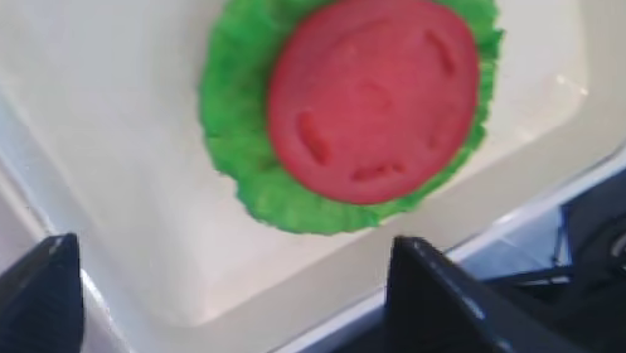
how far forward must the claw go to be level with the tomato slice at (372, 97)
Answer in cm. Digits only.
9.6
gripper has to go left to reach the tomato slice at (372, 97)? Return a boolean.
false
